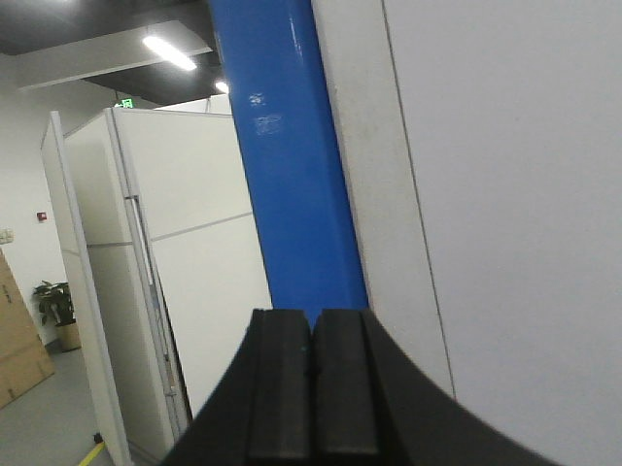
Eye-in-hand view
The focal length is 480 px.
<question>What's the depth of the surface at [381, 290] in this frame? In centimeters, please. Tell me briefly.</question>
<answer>The camera sees the surface at [381, 290] at a depth of 28.1 cm.</answer>
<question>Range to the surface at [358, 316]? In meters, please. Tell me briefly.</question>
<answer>Along the camera's viewing axis, the surface at [358, 316] is 0.109 m out.</answer>
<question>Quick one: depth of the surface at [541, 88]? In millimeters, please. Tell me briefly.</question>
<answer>The distance from the camera to the surface at [541, 88] is 251 mm.</answer>
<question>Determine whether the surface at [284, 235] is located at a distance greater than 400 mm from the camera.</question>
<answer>No</answer>
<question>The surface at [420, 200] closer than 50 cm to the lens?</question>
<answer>Yes</answer>
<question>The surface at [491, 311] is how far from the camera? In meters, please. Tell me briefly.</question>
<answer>Measured from the camera, the surface at [491, 311] is 0.277 m away.</answer>
